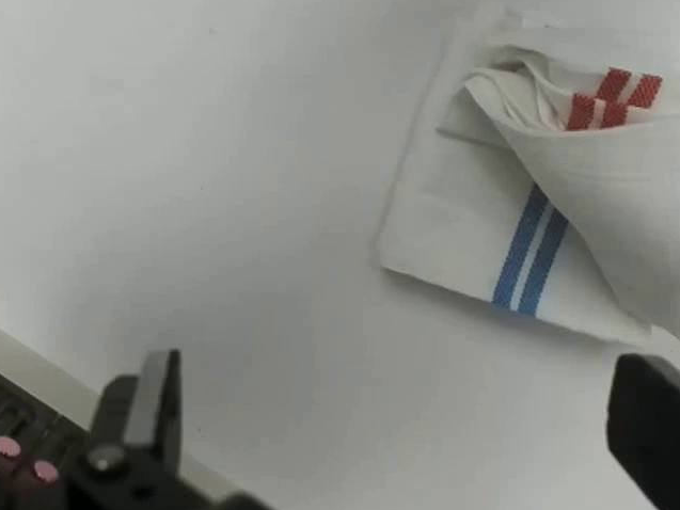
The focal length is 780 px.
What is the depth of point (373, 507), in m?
0.54
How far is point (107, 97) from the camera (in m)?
0.49
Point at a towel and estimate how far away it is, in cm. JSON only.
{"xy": [572, 210], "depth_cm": 38.8}
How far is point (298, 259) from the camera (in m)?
0.51
